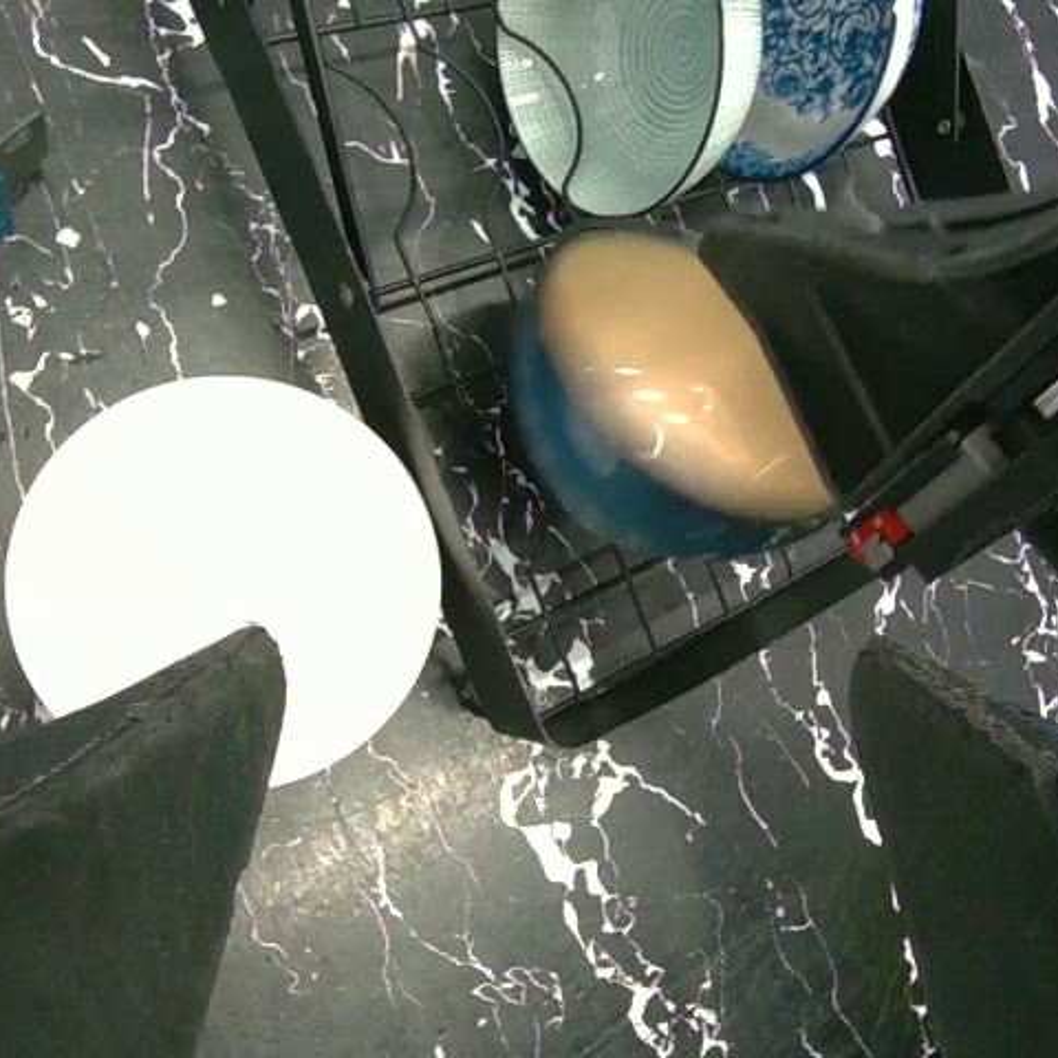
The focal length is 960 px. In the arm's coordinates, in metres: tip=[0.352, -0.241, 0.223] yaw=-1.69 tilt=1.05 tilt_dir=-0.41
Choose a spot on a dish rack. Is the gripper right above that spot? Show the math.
Dish rack: at (594, 629)
Spot straight below the gripper: (346, 645)
Error right in the picture ≈ 0.109 m
Error up in the picture ≈ 0.007 m
Picture right, in the arm's axes = (cos(yaw), sin(yaw)) = (cos(-1.69), sin(-1.69)) = (-0.119, -0.993)
Picture up, in the arm's axes = (-sin(yaw), cos(yaw)) = (0.993, -0.119)
Move = error right × picture right + error up × picture up = 0.109 × (-0.119, -0.993) + 0.007 × (0.993, -0.119) = (-0.006, -0.109) m
Goal = tip + move = (0.352, -0.241) + (-0.006, -0.109) = (0.346, -0.350) m
Length of the move = √((-0.006)² + (-0.109)²) = 0.109 m
Lined up (within 0.02 m)? 0.109 ≥ 0.02, so no
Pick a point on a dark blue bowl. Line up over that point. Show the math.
Dark blue bowl: at (600, 486)
Spot straight below the gripper: (346, 645)
Error right in the picture ≈ 0.062 m
Error up in the picture ≈ 0.047 m
Picture right, in the arm's axes = (cos(yaw), sin(yaw)) = (cos(-1.69), sin(-1.69)) = (-0.119, -0.993)
Picture up, in the arm's axes = (-sin(yaw), cos(yaw)) = (0.993, -0.119)
Move = error right × picture right + error up × picture up = 0.062 × (-0.119, -0.993) + 0.047 × (0.993, -0.119) = (0.039, -0.067) m
Goal = tip + move = (0.352, -0.241) + (0.039, -0.067) = (0.391, -0.308) m
Length of the move = √(0.039² + (-0.067)²) = 0.078 m
Already lined up (within 0.02 m)? 0.078 ≥ 0.02, so no
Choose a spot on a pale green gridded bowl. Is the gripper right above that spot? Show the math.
Pale green gridded bowl: at (627, 71)
Spot straight below the gripper: (346, 645)
Error right in the picture ≈ 0.098 m
Error up in the picture ≈ 0.211 m
Picture right, in the arm's axes = (cos(yaw), sin(yaw)) = (cos(-1.69), sin(-1.69)) = (-0.119, -0.993)
Picture up, in the arm's axes = (-sin(yaw), cos(yaw)) = (0.993, -0.119)
Move = error right × picture right + error up × picture up = 0.098 × (-0.119, -0.993) + 0.211 × (0.993, -0.119) = (0.198, -0.122) m
Goal = tip + move = (0.352, -0.241) + (0.198, -0.122) = (0.550, -0.363) m
Length of the move = √(0.198² + (-0.122)²) = 0.233 m
Lined up (within 0.02 m)? 0.233 ≥ 0.02, so no
